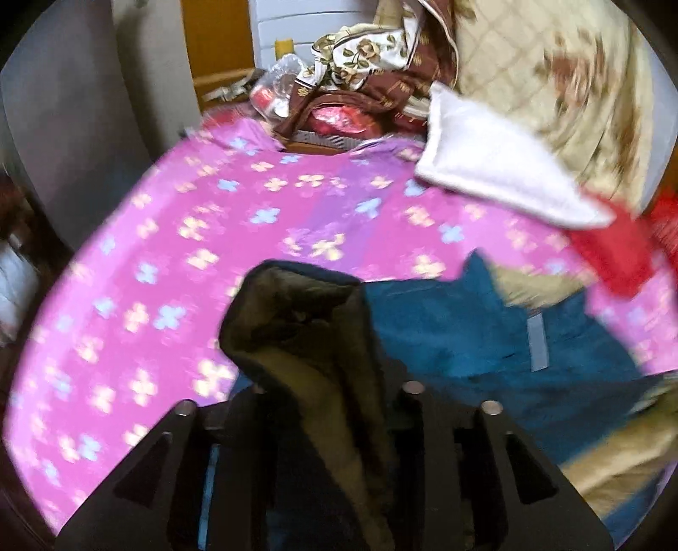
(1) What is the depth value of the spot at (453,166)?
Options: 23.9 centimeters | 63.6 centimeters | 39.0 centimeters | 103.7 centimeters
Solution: 39.0 centimeters
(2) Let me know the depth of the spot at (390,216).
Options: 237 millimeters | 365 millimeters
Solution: 365 millimeters
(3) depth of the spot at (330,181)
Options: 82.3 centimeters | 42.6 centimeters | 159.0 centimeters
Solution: 42.6 centimeters
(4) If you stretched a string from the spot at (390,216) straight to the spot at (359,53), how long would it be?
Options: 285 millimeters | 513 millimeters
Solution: 513 millimeters
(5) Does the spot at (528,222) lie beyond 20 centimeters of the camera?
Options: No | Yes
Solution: Yes
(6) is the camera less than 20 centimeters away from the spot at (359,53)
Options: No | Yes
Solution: No
